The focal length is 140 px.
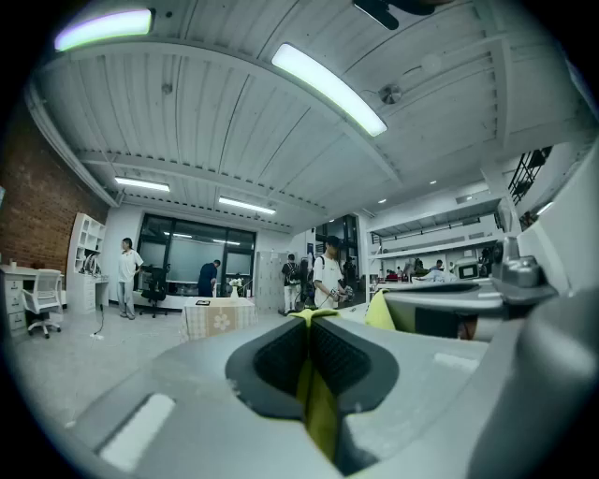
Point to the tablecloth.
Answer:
(318, 402)

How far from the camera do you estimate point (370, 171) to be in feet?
7.144

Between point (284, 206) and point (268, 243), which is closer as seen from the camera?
point (284, 206)

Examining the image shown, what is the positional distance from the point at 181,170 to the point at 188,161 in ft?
0.715

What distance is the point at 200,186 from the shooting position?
257.8cm

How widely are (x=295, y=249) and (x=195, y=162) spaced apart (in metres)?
4.086

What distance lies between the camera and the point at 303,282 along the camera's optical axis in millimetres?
4775

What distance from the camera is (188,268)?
341.4 centimetres

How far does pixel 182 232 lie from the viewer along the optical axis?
3451 millimetres

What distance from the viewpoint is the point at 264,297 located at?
3.884m

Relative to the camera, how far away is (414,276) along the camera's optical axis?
1659 millimetres

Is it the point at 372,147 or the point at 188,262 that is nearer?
the point at 372,147

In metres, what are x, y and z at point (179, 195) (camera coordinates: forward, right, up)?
(2.784, -3.114, 1.239)

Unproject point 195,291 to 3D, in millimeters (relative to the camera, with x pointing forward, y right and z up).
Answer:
(3408, -3127, -1366)

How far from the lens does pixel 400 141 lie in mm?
1471

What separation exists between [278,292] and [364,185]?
3.640m

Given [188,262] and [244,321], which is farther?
[188,262]

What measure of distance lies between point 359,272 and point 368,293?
21.223ft
